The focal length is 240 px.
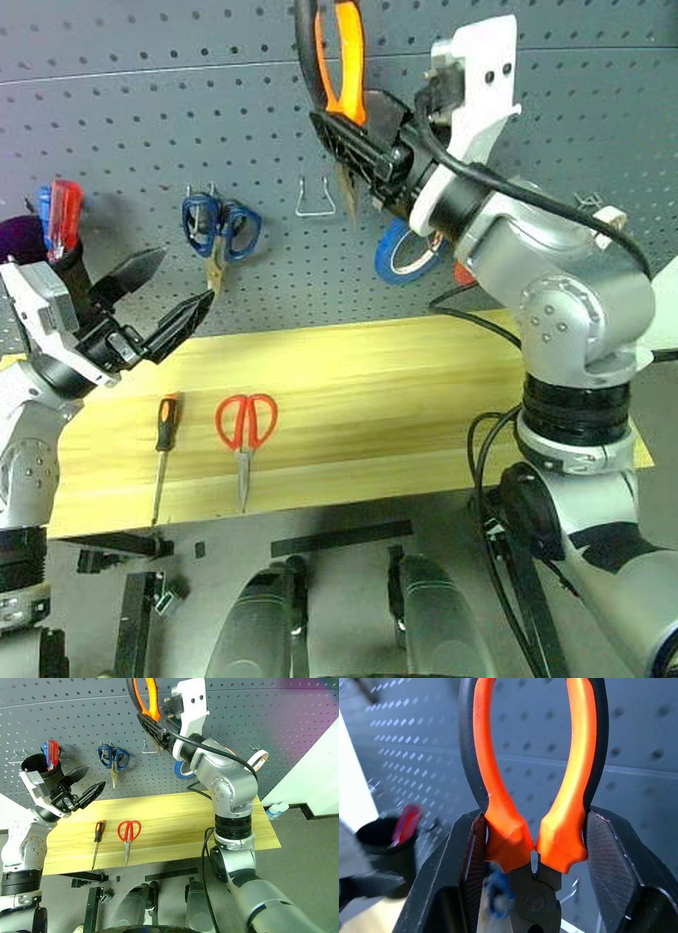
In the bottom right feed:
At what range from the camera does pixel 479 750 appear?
0.083 m

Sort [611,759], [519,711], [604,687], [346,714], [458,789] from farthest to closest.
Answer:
[346,714] → [458,789] → [519,711] → [611,759] → [604,687]

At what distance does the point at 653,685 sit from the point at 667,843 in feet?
0.339

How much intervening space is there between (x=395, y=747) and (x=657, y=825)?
0.395 metres

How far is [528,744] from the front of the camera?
0.208 m

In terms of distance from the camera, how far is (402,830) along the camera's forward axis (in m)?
0.329

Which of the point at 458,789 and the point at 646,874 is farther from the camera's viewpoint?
the point at 458,789

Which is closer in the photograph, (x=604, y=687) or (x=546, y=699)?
(x=604, y=687)

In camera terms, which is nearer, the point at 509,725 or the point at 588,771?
the point at 588,771

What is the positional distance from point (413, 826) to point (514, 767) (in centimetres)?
18.2

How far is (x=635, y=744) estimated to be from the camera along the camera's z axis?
0.496 ft

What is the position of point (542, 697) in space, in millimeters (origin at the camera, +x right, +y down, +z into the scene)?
(27, -84, 180)

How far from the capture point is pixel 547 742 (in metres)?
0.194

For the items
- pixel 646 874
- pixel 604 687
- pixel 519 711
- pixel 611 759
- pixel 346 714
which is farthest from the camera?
pixel 346 714

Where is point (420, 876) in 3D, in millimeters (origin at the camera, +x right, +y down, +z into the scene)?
(-24, 20, 66)

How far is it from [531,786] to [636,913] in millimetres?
169

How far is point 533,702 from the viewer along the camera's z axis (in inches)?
7.38

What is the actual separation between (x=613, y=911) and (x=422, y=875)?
5.7cm

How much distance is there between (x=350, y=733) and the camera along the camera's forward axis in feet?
1.675

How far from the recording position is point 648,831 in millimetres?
167

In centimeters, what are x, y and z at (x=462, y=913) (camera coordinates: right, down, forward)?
(-1.2, 2.9, 6.4)

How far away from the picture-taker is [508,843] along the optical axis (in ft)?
0.293

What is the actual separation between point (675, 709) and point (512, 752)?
0.131 metres
